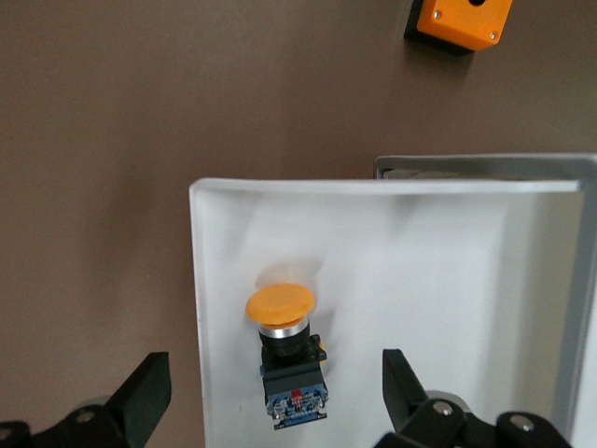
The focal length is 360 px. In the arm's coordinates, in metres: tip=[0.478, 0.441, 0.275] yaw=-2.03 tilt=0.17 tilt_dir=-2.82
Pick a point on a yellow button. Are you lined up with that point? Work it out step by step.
Yellow button: at (284, 351)
Where the gripper would land: (272, 316)
Offset right in the picture ≈ 0.006 m
Offset up in the picture ≈ -0.024 m
Picture right, in the arm's axes = (cos(yaw), sin(yaw)) = (cos(-2.03), sin(-2.03)) = (-0.443, -0.896)
Picture up, in the arm's axes = (-sin(yaw), cos(yaw)) = (0.896, -0.443)
Move = offset right × picture right + offset up × picture up = 0.006 × (-0.443, -0.896) + (-0.024) × (0.896, -0.443) = (-0.024, 0.005) m
New position = tip + move = (0.478, 0.441) + (-0.024, 0.005) = (0.454, 0.446) m
Distance to move = √((-0.024)² + 0.005²) = 0.025 m
Lined up (within 0.02 m)? 0.025 ≥ 0.02, so no
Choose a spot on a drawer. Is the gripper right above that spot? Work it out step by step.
Drawer: at (409, 272)
Where the gripper would land: (272, 316)
Offset right in the picture ≈ 0.090 m
Offset up in the picture ≈ 0.013 m
Picture right, in the arm's axes = (cos(yaw), sin(yaw)) = (cos(-2.03), sin(-2.03)) = (-0.443, -0.896)
Picture up, in the arm's axes = (-sin(yaw), cos(yaw)) = (0.896, -0.443)
Move = offset right × picture right + offset up × picture up = 0.090 × (-0.443, -0.896) + 0.013 × (0.896, -0.443) = (-0.028, -0.086) m
New position = tip + move = (0.478, 0.441) + (-0.028, -0.086) = (0.450, 0.355) m
Distance to move = √((-0.028)² + (-0.086)²) = 0.090 m
Lined up (within 0.02 m)? 0.090 ≥ 0.02, so no
